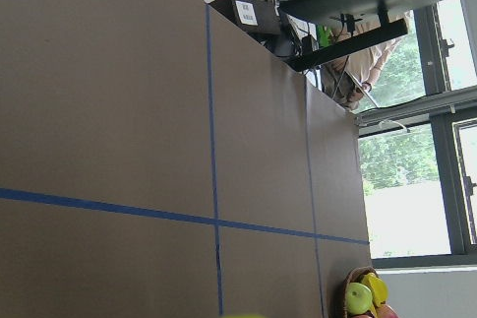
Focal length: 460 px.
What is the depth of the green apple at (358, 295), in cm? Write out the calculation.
Actual span ~ 6.5 cm
Edge pixels: (358, 284), (358, 313)
Span in the image = 313 - 284 = 29 px
Depth = focal length * actual span / span in the image = 460 * 6.5 / 29 = 103.1 cm
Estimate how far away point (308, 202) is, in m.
0.980
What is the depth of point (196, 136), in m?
0.697
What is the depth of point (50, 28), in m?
0.510
